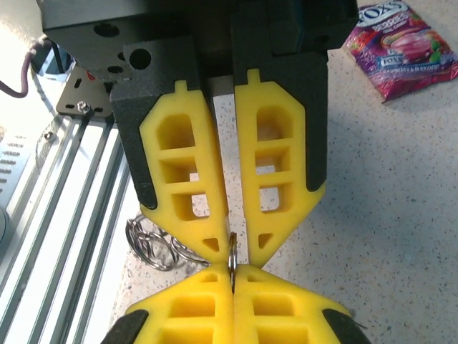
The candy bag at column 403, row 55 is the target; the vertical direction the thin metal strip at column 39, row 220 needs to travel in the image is up.
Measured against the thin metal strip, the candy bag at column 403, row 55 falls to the right in the image.
